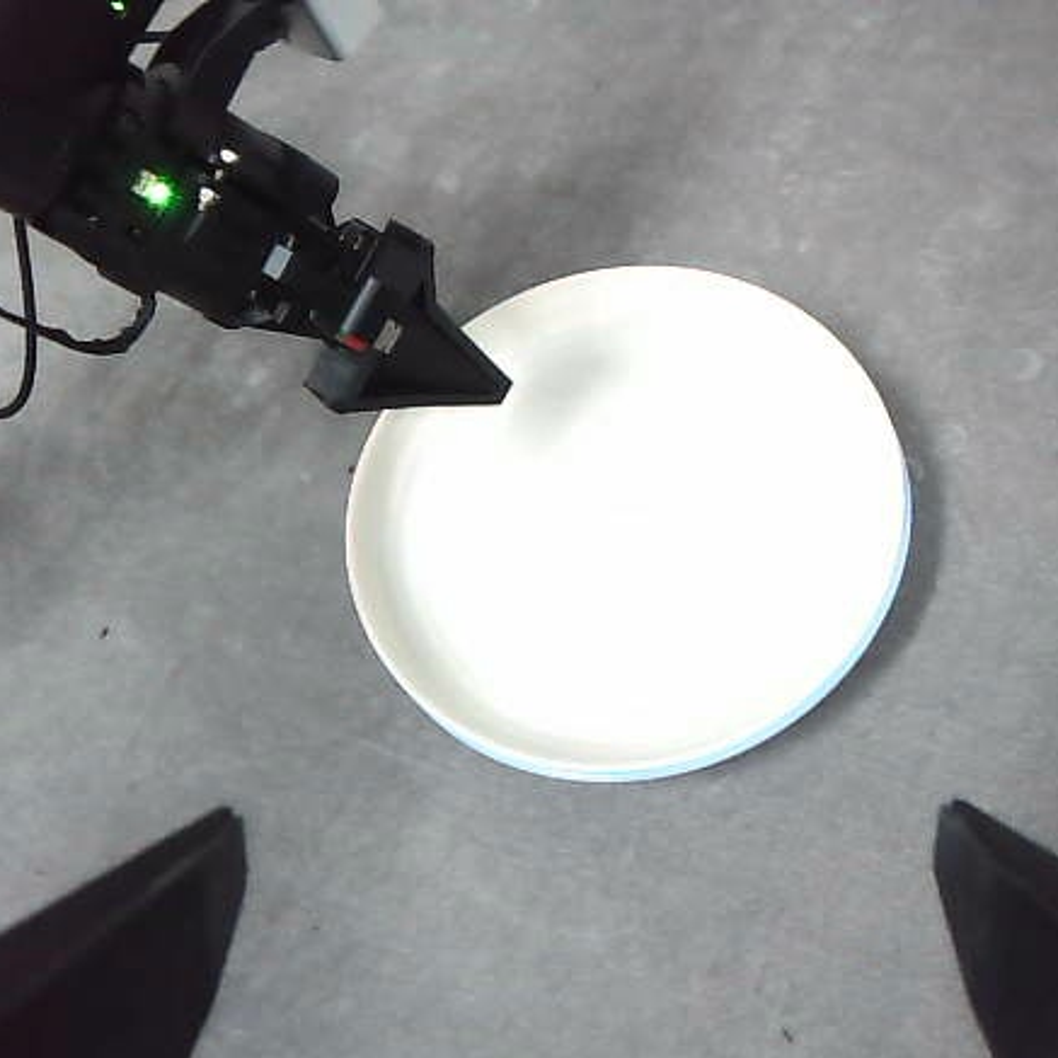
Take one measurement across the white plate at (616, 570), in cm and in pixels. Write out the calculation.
Real size ≈ 20.2 cm
Edge pixels: (437, 720), (827, 329)
Size in pixels = √((827 - 437)² + (720 - 329)²) = 552 px
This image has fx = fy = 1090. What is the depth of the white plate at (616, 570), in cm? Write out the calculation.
Distance from the camera = focal length · real size / size in pixels = 1090 · 20.2 / 552 = 39.9 cm
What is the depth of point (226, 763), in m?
0.41
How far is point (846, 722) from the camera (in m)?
0.37
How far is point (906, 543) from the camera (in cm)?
36.6
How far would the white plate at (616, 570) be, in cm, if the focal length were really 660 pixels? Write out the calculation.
Distance from the camera = focal length · real size / size in pixels = 660 · 20.2 / 552 = 24.2 cm
